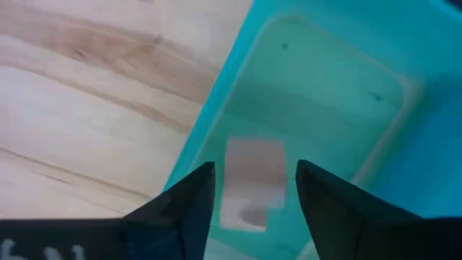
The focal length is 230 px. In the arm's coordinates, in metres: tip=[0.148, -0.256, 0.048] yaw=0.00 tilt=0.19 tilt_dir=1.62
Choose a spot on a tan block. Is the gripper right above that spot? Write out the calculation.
Tan block: at (253, 183)
Where the gripper would land: (255, 171)
Offset right in the image ≈ -0.001 m
Offset up in the image ≈ -0.003 m
Image right, in the arm's axes = (cos(yaw), sin(yaw)) = (cos(0.00), sin(0.00)) = (1.000, 0.000)
Image up, in the arm's axes = (-sin(yaw), cos(yaw)) = (0.000, 1.000)
Move = offset right × image right + offset up × image up = -0.001 × (1.000, 0.000) + (-0.003) × (0.000, 1.000) = (-0.001, -0.003) m
Goal = tip + move = (0.148, -0.256) + (-0.001, -0.003) = (0.147, -0.259) m
Distance to move = √((-0.001)² + (-0.003)²) = 0.003 m
Lined up (within 0.02 m)? 0.003 < 0.02, so yes
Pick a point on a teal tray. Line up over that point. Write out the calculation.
Teal tray: at (339, 94)
Where the gripper would land: (255, 171)
Offset right in the image ≈ 0.061 m
Offset up in the image ≈ 0.035 m
Image right, in the arm's axes = (cos(yaw), sin(yaw)) = (cos(0.00), sin(0.00)) = (1.000, 0.000)
Image up, in the arm's axes = (-sin(yaw), cos(yaw)) = (0.000, 1.000)
Move = offset right × image right + offset up × image up = 0.061 × (1.000, 0.000) + 0.035 × (0.000, 1.000) = (0.061, 0.035) m
Goal = tip + move = (0.148, -0.256) + (0.061, 0.035) = (0.209, -0.221) m
Distance to move = √(0.061² + 0.035²) = 0.070 m
Lined up already (within 0.02 m)? 0.070 ≥ 0.02, so no
